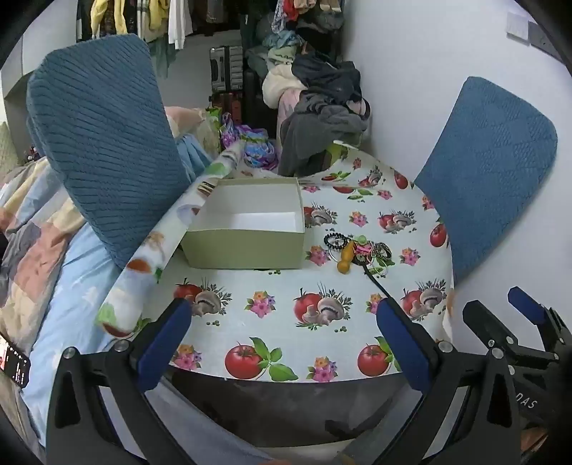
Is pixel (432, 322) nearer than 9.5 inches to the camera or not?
No

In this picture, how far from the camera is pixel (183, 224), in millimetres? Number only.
361

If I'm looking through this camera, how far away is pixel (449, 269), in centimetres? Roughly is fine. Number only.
37

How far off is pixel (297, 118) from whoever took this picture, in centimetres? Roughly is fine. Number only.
94

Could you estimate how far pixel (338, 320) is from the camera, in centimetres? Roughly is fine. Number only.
40

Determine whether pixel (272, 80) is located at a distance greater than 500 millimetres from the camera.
Yes

